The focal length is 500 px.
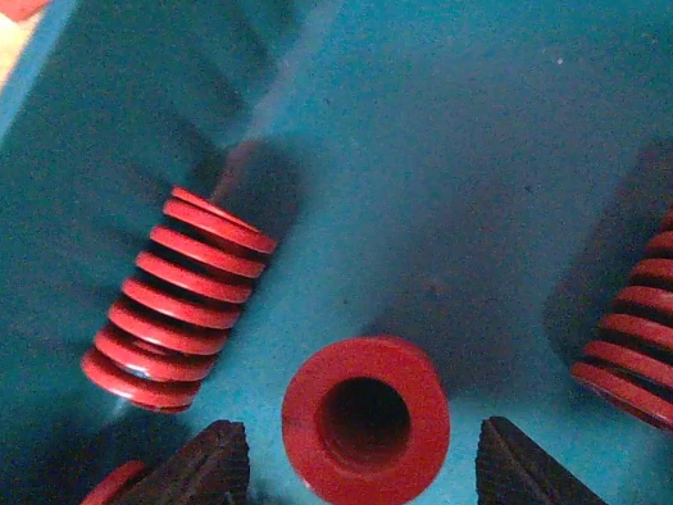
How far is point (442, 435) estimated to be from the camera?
0.270 feet

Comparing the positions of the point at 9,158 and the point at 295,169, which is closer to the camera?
the point at 9,158

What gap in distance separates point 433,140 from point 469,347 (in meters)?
0.059

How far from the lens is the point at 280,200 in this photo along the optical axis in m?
0.147

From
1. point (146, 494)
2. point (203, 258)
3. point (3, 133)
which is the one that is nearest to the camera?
point (146, 494)

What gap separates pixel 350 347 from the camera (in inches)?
3.43

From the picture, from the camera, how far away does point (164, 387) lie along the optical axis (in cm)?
12.2

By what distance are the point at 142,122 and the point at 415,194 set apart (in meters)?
0.072

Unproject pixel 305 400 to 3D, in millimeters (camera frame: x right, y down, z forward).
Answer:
(-5, 26, 87)

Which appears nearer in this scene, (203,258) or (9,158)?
(9,158)

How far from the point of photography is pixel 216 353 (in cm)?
13.4

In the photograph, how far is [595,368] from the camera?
4.26 inches

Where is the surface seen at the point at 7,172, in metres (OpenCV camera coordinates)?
(-0.060, -0.015, 0.093)

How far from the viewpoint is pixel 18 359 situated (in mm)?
114

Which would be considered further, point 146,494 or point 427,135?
point 427,135

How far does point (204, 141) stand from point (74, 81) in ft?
0.139

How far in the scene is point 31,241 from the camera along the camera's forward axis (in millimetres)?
104

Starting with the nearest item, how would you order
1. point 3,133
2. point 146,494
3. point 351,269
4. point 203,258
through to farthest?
point 146,494
point 3,133
point 203,258
point 351,269

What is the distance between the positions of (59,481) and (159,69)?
11.1cm

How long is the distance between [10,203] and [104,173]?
2.1cm

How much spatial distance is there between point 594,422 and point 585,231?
0.050 meters

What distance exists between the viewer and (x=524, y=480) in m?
0.066

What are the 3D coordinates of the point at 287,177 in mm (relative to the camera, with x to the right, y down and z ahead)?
(-14, -22, 147)
